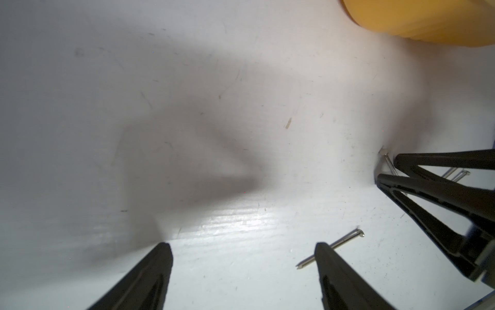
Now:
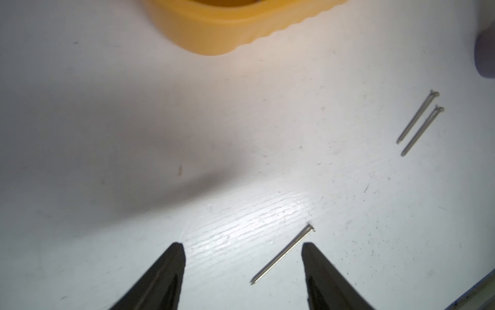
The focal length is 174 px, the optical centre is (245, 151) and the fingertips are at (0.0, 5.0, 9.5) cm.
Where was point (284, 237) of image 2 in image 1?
[335, 232]
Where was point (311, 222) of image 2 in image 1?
[360, 227]
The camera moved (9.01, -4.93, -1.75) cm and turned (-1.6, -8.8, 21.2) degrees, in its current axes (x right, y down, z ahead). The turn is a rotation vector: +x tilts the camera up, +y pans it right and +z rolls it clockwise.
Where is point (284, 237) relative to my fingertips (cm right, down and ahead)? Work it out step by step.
Match in image 1: (335, 232)
Lens distortion: small
With the camera's turn undone = (335, 232) rotated by (1.6, 8.8, -21.2) degrees = (396, 188)
Disparity in x = 396 − 284 = 112 px
Pixels from centre = 396 − 245 = 151 px
Depth = (focal length × move right − pixels from centre × move ahead) / disparity = (174 × 9.01 − 151 × (-1.75)) / 112 = (1567.74 − (-264.25)) / 112 = 1831.99 / 112 = 16.4 cm
Right of the camera ≈ 3.7 cm
Down from the camera ≈ 7.5 cm
From the fingertips = (right, down, depth) − fingertips = (3.7, 7.5, 16.4) − (0.0, 5.0, 9.5) = (3.7, 2.5, 6.9) cm
Between the fingers? no
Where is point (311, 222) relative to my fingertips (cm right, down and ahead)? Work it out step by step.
Match in image 1: (360, 227)
Lens distortion: small
With the camera's turn undone = (360, 227) rotated by (1.6, 8.8, -21.2) degrees = (424, 174)
Disparity in x = 424 − 311 = 113 px
Pixels from centre = 424 − 245 = 179 px
Depth = (focal length × move right − pixels from centre × move ahead) / disparity = (174 × 9.01 − 179 × (-1.75)) / 113 = (1567.74 − (-313.25)) / 113 = 1880.99 / 113 = 16.6 cm
Right of the camera ≈ 6.3 cm
Down from the camera ≈ 6.3 cm
From the fingertips = (right, down, depth) − fingertips = (6.3, 6.3, 16.6) − (0.0, 5.0, 9.5) = (6.3, 1.3, 7.1) cm
Between the fingers? no
